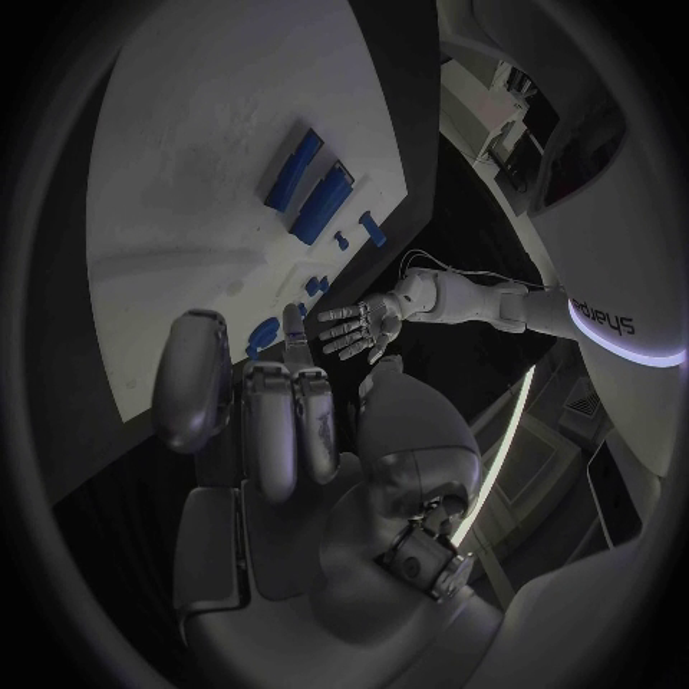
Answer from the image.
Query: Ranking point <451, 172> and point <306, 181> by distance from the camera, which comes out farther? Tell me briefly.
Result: Looks like point <451, 172>.
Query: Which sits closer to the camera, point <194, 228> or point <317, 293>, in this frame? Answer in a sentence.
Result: Point <194, 228> is closer.
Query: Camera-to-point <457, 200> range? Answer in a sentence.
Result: It's about 105.8 cm away.
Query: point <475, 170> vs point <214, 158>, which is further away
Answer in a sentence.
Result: Point <475, 170> is more distant.
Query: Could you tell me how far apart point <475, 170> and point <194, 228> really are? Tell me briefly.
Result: approx 177.9 cm
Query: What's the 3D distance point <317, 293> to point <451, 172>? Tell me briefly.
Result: About 136.5 cm, straight-line.
